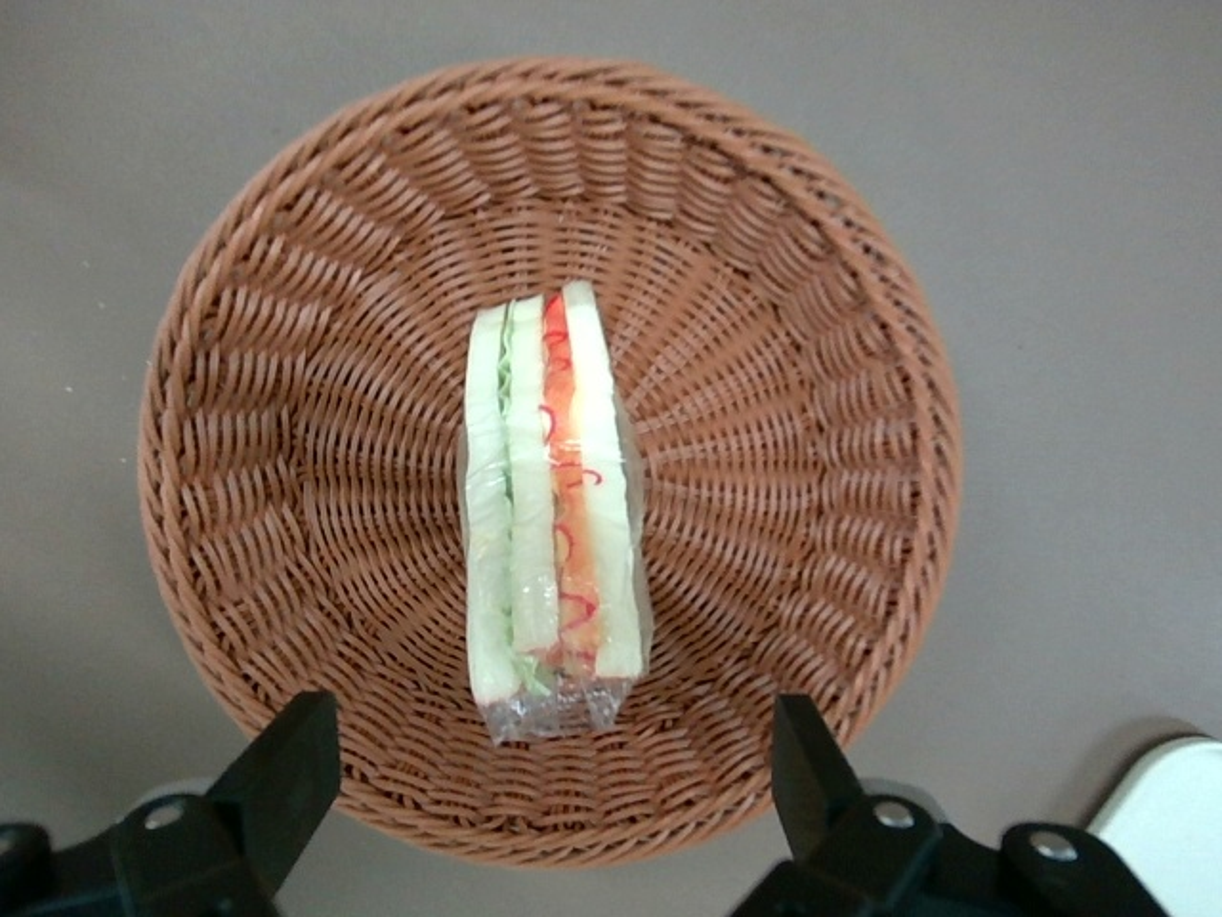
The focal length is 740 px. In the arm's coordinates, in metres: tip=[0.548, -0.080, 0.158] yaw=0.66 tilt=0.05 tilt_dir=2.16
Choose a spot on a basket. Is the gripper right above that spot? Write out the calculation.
Basket: pixel (783, 377)
Spot straight below the gripper: (568, 656)
Error right in the picture ≈ 0.082 m
Error up in the picture ≈ 0.073 m
Picture right, in the arm's axes = (cos(yaw), sin(yaw)) = (cos(0.66), sin(0.66)) = (0.790, 0.613)
Picture up, in the arm's axes = (-sin(yaw), cos(yaw)) = (-0.613, 0.790)
Move = error right × picture right + error up × picture up = 0.082 × (0.790, 0.613) + 0.073 × (-0.613, 0.790) = (0.020, 0.108) m
New position = tip + move = (0.548, -0.080) + (0.020, 0.108) = (0.568, 0.028) m
Length of the move = √(0.020² + 0.108²) = 0.110 m
Lined up (within 0.02 m)? 0.110 ≥ 0.02, so no
